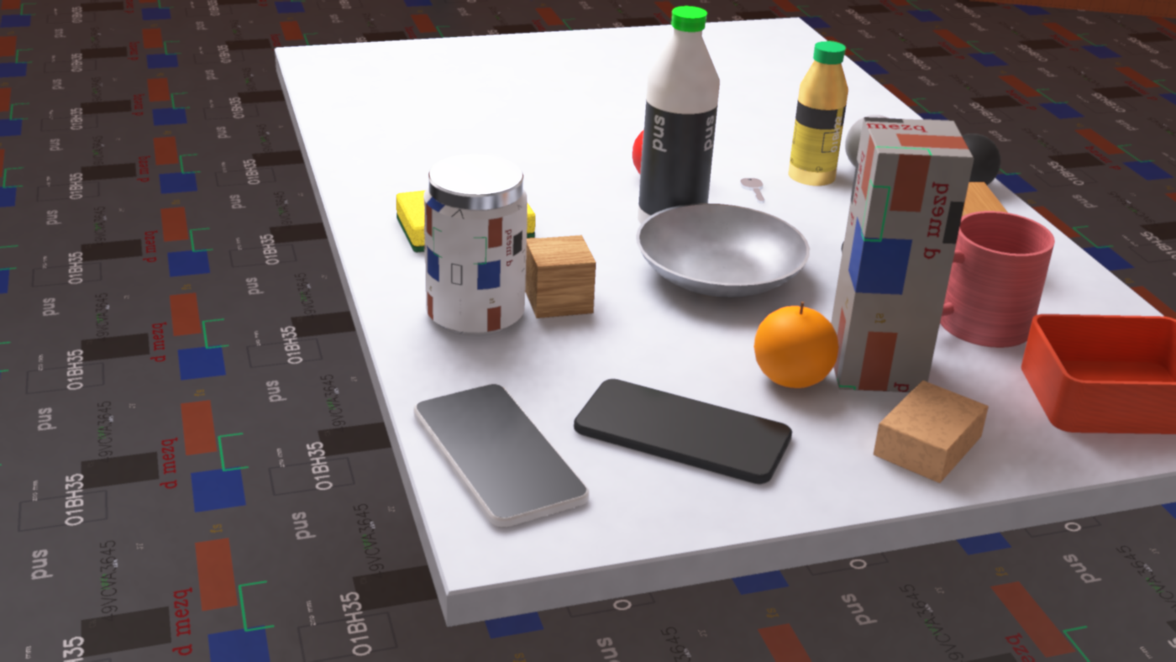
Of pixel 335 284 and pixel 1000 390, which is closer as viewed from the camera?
pixel 1000 390

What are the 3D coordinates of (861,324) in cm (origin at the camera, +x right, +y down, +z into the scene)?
(20.8, -0.5, 108.4)

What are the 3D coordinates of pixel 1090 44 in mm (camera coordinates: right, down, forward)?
(1493, -849, 4226)

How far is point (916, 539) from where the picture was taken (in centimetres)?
99.7

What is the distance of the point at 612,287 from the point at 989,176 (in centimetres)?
43.0

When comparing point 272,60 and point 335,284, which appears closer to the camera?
point 335,284

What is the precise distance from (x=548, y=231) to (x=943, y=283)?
40.0cm

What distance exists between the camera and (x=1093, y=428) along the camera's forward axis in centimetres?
107.9

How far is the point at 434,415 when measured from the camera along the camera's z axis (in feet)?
3.432

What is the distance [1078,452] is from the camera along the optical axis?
1059 mm

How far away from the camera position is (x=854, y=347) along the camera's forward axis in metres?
1.095

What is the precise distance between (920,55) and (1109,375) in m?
3.099

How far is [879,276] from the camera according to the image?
1062 millimetres

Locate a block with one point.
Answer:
(559, 276)

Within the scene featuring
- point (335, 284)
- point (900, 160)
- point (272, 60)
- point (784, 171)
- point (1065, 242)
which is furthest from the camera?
point (272, 60)

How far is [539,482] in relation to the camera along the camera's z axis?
98.3 cm

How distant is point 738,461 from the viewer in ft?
3.330

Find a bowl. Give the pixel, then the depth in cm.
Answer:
[722,249], 129.8 cm

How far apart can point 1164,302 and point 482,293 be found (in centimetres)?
217.8
